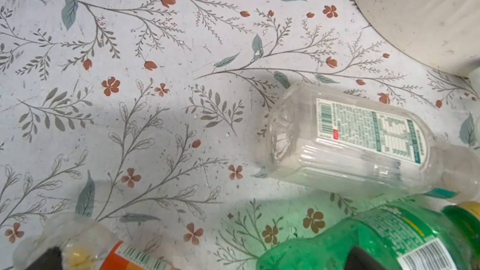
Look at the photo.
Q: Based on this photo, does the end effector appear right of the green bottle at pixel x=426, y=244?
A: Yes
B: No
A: B
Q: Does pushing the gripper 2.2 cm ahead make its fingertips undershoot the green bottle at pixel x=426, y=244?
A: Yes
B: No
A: A
